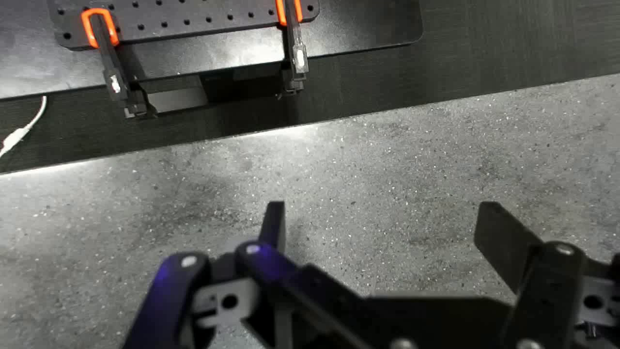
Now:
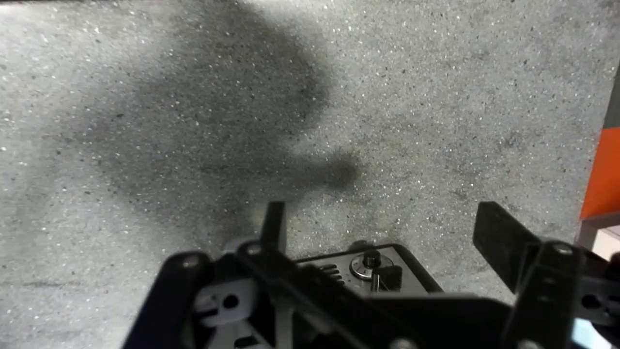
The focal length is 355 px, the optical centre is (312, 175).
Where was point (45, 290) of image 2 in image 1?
out of view
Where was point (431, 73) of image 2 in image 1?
[567, 145]
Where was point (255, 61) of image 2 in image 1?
[445, 150]
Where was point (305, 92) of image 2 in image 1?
[481, 169]
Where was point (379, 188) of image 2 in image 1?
hidden
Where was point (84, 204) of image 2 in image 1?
hidden
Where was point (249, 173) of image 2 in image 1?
[443, 242]
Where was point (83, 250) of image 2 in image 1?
hidden
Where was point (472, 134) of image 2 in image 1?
[605, 189]
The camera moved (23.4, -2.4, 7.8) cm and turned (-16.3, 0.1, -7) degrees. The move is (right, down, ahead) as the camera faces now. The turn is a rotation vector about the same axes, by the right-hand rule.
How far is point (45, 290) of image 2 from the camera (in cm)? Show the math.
Same point in image 1: out of view, so can't triangulate
Depth ≈ 39.1 cm
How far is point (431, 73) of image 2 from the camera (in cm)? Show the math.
Same point in image 1: (567, 145)
Lens distortion: small
Corrected for the turn = (567, 145) rotated by (16.3, -0.1, 7) degrees = (588, 72)
Shift in x = 588 - 431 = 157 px
Pixels from centre = 588 - 312 = 276 px
Depth = (focal length * move right - pixels from centre * move ahead) / shift = (355 * 23.4 - 276 * 7.8) / 157 = (8307 - 2152.8) / 157 = 6154.2 / 157 = 39.2 cm
